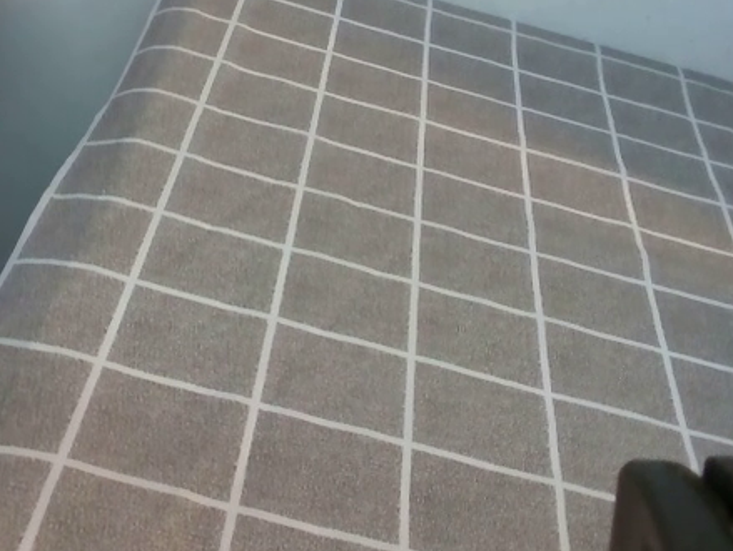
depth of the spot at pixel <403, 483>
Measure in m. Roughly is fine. 0.33 meters.
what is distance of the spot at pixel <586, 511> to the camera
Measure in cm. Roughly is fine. 34 centimeters.
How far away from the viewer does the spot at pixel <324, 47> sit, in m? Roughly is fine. 0.55 meters.
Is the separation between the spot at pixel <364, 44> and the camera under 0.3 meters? No.
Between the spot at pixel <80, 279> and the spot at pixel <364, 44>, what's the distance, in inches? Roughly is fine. 10 inches.
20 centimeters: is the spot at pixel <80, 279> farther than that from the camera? Yes.
